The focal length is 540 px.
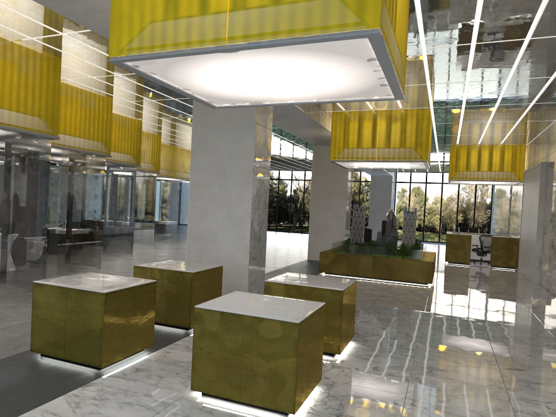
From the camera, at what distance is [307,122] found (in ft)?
63.3

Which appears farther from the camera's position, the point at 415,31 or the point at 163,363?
the point at 415,31

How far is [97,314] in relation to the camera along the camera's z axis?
7012mm

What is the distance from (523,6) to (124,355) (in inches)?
337

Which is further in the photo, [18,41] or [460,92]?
[460,92]

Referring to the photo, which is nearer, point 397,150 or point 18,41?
point 18,41

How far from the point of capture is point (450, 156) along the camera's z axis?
1176 inches

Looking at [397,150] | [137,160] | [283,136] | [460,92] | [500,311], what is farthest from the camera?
[283,136]

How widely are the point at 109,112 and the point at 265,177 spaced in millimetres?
6936

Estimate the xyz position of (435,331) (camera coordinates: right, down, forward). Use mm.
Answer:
(3120, 2557, 12350)

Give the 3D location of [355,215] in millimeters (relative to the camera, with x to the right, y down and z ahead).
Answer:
(2922, 277, 22796)

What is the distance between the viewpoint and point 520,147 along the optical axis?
2914 cm

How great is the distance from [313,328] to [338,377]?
160cm

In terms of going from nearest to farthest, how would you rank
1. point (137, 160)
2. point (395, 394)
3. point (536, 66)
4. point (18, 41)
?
point (395, 394) → point (18, 41) → point (536, 66) → point (137, 160)

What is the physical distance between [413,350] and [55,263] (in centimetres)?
1261

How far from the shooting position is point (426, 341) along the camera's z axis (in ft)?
37.1

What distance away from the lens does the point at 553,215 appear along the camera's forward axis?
2135cm

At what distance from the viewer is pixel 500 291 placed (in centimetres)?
2011

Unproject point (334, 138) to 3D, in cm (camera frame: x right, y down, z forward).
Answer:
(192, -248, 2032)

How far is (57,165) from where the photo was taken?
67.6ft

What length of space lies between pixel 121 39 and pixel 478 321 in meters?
11.1

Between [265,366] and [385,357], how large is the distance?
3899 mm

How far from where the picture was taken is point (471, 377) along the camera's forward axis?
9115 millimetres
